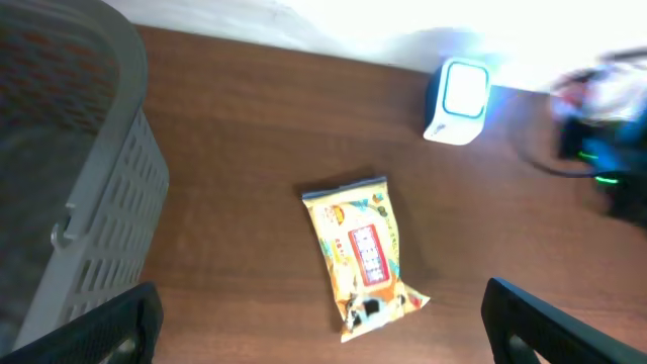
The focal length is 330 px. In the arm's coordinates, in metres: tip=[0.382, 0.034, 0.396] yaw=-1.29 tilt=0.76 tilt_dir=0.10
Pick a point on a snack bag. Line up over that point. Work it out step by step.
Snack bag: at (351, 211)
Spot straight below the gripper: (276, 284)
Gap right in the image ≈ 0.105 m
Gap up in the image ≈ 0.106 m
Image right, in the arm's axes = (cos(yaw), sin(yaw)) = (cos(-1.29), sin(-1.29)) = (0.277, -0.961)
Image up, in the arm's axes = (-sin(yaw), cos(yaw)) = (0.961, 0.277)
Move = gap right · image right + gap up · image up = 0.105 · (0.277, -0.961) + 0.106 · (0.961, 0.277) = (0.131, -0.072) m
Target = tip + move = (0.382, 0.034) + (0.131, -0.072) = (0.513, -0.038) m
Distance to move = √(0.131² + (-0.072)²) = 0.149 m
Lined up to begin with (within 0.02 m)? 0.149 ≥ 0.02, so no
